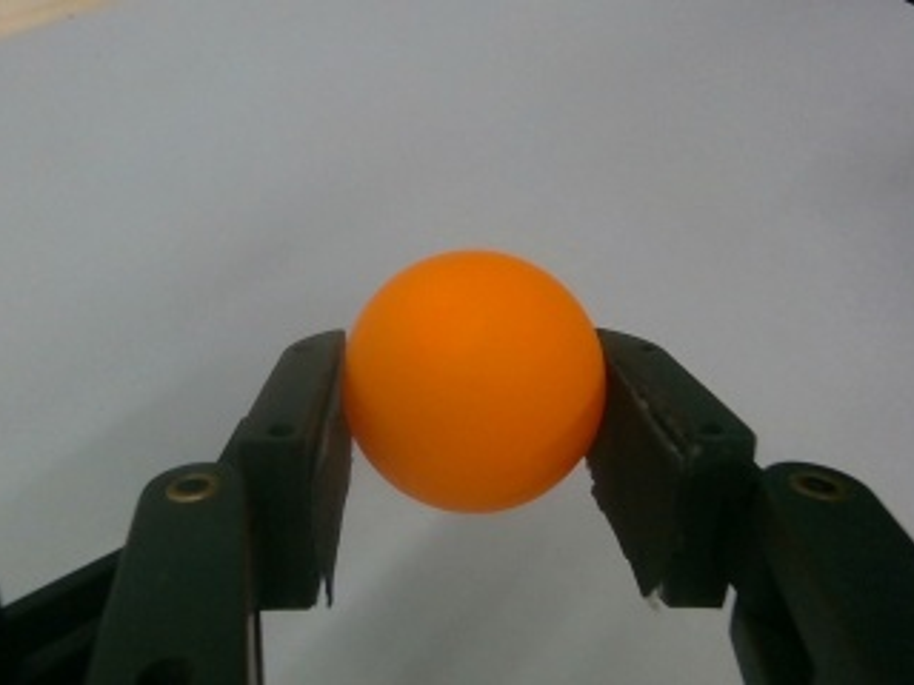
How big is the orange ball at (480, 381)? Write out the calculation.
Real size ≈ 3.5 cm
Edge pixels: (344, 381), (604, 381)
Size in the image = 604 - 344 = 260 px
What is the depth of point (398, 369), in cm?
7.5
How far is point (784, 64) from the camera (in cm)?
31.6
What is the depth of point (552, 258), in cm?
23.2
